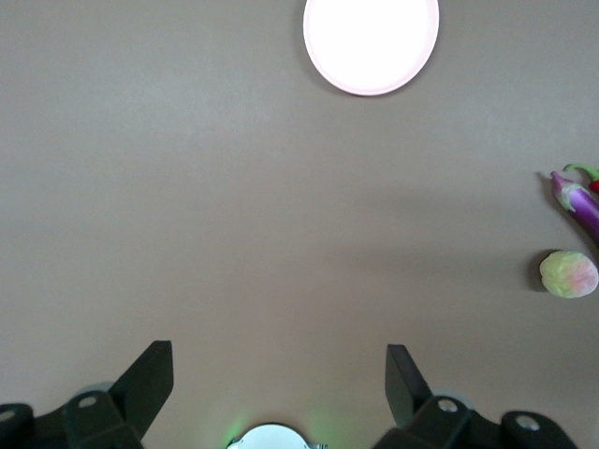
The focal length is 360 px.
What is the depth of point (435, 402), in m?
0.108
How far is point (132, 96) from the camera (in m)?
0.587
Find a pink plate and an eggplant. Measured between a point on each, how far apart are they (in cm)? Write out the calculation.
Pink plate: at (372, 42), depth ≈ 54.7 cm
Eggplant: at (580, 200), depth ≈ 56.2 cm
Offset across the image ≈ 40.7 cm
Depth offset = 56.2 - 54.7 = 1.5 cm
Distance = √(offset across the image² + depth offset²) = √(40.7² + 1.5²) = 40.7 cm
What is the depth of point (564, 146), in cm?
58.3
